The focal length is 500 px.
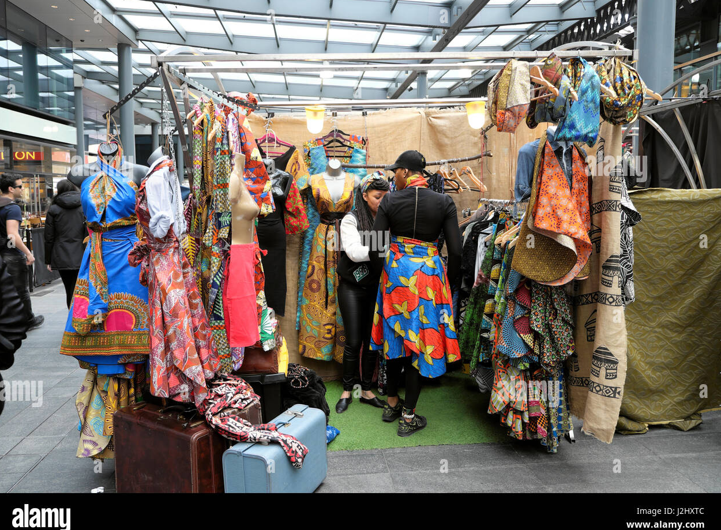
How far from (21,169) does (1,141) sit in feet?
2.45

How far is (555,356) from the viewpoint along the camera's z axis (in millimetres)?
2833

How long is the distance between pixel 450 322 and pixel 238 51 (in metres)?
8.43

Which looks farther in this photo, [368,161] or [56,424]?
[368,161]

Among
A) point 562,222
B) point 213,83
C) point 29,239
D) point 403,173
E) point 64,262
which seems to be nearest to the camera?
point 562,222

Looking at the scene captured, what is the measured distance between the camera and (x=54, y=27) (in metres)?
10.1

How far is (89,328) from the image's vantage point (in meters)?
2.55

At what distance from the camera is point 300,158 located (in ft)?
13.5

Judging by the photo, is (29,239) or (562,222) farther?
(29,239)

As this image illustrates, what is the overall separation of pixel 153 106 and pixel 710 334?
734 inches

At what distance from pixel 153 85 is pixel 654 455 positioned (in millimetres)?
13277

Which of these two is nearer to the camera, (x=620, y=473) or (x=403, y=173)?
(x=620, y=473)

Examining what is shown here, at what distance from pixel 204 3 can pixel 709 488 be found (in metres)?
8.08

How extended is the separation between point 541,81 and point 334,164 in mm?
1841

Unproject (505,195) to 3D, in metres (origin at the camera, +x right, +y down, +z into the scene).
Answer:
(1.38, -0.67, 4.75)

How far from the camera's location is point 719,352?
3.39m

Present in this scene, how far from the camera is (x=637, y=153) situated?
12.9 feet

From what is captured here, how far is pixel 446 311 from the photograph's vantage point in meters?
3.25

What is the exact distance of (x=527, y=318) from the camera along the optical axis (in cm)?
286

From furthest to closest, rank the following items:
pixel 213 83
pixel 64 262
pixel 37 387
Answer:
pixel 213 83, pixel 64 262, pixel 37 387

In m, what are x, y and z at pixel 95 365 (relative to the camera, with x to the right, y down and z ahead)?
(-1.44, 0.54, 2.68)

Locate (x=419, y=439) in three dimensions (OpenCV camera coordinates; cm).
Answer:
(38, 113, 321)

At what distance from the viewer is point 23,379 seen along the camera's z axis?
14.5 ft
